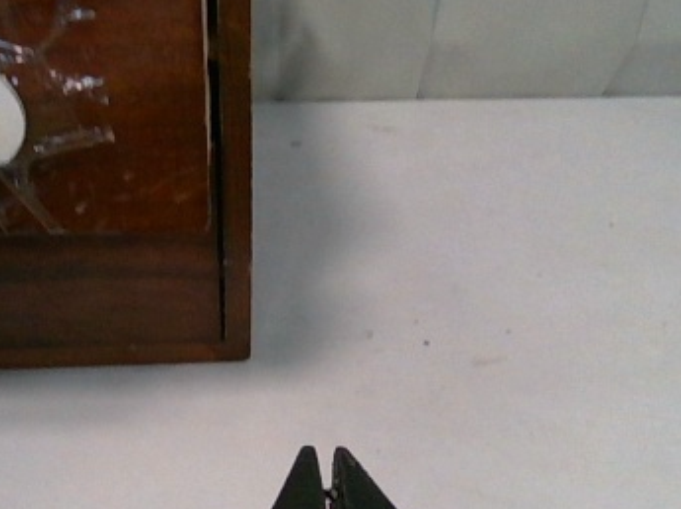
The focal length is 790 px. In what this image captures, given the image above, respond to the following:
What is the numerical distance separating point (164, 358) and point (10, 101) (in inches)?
6.91

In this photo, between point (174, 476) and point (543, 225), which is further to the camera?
point (543, 225)

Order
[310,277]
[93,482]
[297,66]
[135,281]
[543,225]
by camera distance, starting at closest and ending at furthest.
[93,482] < [135,281] < [310,277] < [543,225] < [297,66]

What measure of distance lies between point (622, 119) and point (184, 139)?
1.712 ft

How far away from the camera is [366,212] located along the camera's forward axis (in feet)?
1.715

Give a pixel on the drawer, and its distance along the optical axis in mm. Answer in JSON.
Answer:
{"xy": [121, 83], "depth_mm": 227}

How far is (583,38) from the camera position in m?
0.674

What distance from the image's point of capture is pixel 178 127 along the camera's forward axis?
238 millimetres

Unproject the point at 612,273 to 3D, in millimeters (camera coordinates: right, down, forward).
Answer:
(155, 11, 474)

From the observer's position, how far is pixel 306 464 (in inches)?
3.88

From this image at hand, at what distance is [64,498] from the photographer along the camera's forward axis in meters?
0.299

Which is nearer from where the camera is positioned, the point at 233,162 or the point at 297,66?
the point at 233,162

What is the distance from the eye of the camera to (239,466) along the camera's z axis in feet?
1.057

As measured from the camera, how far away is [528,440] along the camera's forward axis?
1.145 feet

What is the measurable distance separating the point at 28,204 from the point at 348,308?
214mm

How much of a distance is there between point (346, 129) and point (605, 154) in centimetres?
19.4

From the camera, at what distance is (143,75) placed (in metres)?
0.228

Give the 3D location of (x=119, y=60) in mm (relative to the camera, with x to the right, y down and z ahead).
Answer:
(-64, -56, 224)
